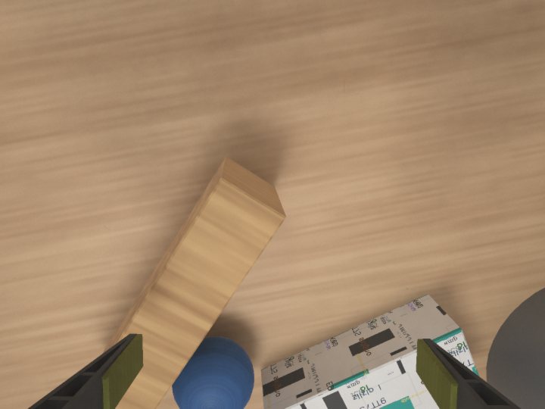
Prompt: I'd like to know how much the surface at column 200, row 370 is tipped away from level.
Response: around 50 deg

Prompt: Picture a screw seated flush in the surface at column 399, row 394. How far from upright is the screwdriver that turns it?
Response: around 0 deg

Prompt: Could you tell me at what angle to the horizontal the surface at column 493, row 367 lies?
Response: around 90 deg

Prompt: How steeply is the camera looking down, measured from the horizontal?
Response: around 74 deg

